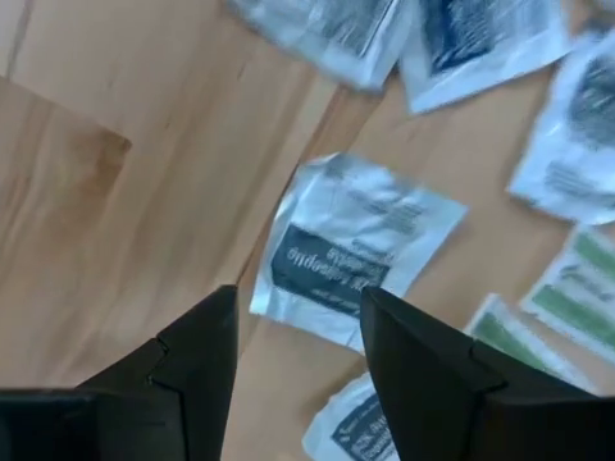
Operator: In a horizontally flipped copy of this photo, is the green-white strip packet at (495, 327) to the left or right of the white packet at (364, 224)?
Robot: left
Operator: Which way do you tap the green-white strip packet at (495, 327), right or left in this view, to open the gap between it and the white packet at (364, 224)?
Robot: right
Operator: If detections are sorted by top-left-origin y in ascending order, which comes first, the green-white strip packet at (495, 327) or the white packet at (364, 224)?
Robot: the white packet
